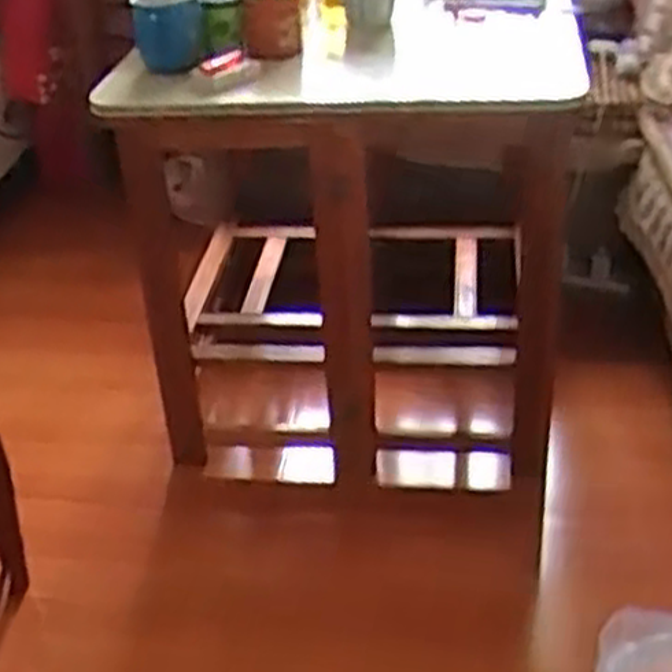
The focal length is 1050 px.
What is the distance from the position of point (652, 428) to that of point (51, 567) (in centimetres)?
98.8

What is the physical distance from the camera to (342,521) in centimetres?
165.6

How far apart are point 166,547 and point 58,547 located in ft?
0.557

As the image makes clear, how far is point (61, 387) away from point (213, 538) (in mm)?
465

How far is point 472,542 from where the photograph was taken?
1.625 meters

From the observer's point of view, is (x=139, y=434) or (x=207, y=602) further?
(x=139, y=434)

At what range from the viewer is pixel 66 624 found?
1463 millimetres

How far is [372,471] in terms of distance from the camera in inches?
68.22

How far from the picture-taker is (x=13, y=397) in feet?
6.278

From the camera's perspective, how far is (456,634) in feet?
4.940

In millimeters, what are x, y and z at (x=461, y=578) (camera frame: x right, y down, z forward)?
(188, 363, 1569)

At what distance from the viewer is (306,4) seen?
1.628m

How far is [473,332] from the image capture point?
1694 mm

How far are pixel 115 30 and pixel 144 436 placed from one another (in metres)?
0.850

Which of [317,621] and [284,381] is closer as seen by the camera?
[317,621]

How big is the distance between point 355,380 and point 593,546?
0.460m

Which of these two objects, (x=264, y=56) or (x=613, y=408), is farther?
(x=613, y=408)

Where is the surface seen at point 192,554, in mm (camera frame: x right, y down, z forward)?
(-223, 341, 1613)

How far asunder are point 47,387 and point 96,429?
0.198 m

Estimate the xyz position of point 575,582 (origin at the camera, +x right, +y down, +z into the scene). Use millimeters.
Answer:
(353, 364, 1553)

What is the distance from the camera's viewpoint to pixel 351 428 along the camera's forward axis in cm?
176.8
